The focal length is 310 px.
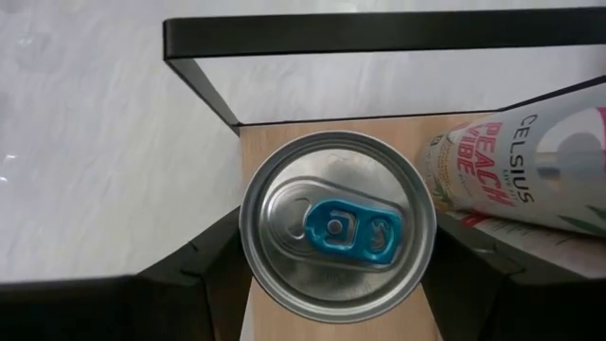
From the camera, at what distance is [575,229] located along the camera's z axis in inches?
4.46

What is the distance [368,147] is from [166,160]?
21.5 centimetres

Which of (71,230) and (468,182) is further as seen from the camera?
(71,230)

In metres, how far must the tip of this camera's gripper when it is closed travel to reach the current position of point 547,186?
0.081

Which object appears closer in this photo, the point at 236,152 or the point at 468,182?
the point at 468,182

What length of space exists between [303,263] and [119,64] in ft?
0.838

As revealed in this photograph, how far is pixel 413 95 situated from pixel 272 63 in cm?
12.6

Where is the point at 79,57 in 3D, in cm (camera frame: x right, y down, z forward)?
(-18.5, -9.5, 25.4)

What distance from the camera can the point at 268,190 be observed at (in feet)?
0.282

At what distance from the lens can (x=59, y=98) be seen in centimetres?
25.3

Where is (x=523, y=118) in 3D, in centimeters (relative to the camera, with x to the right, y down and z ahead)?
(9.5, -2.2, 13.0)

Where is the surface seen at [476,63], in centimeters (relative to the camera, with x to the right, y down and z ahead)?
(15.8, -9.7, 27.5)

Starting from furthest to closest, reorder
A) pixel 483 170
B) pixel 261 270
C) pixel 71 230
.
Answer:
pixel 71 230 > pixel 483 170 > pixel 261 270

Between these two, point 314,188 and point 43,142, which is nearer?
point 314,188

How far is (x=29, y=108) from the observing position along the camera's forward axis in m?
0.251

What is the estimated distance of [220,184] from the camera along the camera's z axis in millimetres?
258

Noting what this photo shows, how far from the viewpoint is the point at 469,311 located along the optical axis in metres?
0.070

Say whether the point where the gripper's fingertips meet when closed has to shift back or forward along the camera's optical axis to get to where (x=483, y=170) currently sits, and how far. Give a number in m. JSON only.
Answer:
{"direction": "forward", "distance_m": 0.037}

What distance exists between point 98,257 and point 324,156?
0.821 ft

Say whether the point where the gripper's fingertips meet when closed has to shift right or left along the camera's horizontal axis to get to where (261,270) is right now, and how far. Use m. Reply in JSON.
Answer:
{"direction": "left", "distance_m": 0.021}

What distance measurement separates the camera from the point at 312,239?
85mm

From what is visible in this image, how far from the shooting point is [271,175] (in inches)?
3.38

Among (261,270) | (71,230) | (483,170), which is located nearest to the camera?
(261,270)

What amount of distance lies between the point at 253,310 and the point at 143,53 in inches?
8.81

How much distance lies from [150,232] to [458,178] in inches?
9.17

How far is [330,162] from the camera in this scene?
87 millimetres

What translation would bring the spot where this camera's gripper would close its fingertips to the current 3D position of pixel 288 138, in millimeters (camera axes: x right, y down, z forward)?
(-19, -41, 108)
